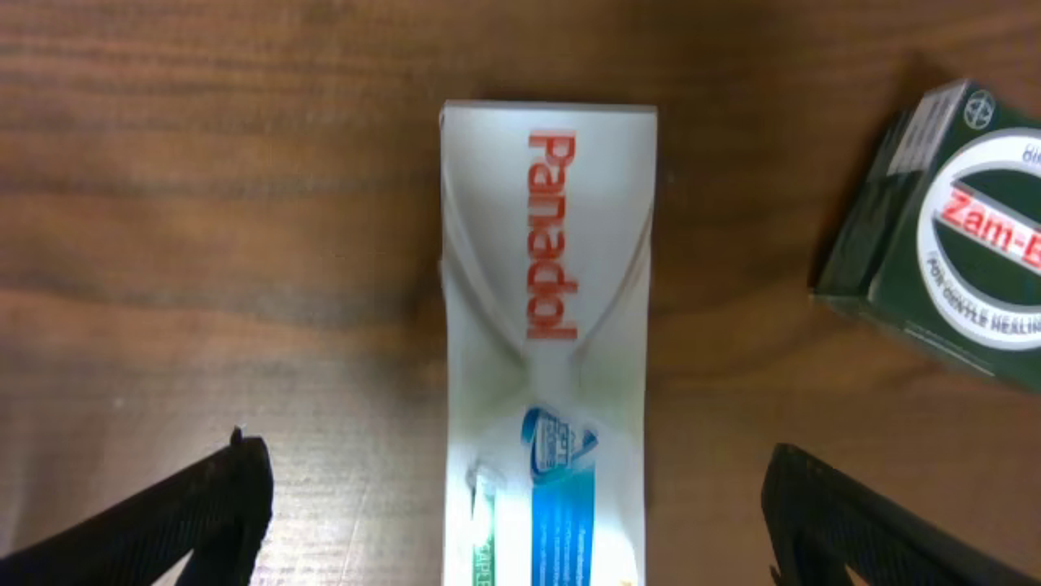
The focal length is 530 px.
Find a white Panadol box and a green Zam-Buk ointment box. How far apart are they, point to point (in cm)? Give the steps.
White Panadol box: at (547, 163), depth ≈ 12.4 cm
Green Zam-Buk ointment box: at (934, 254), depth ≈ 13.6 cm
Offset in the image plane ≈ 10.3 cm
Depth offset = 13.6 - 12.4 = 1.2 cm
Straight-line distance = √(offset in the image plane² + depth offset²) = √(10.3² + 1.2²) = 10.4 cm
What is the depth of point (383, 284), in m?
0.148
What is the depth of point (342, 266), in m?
0.147
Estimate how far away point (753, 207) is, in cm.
15.6
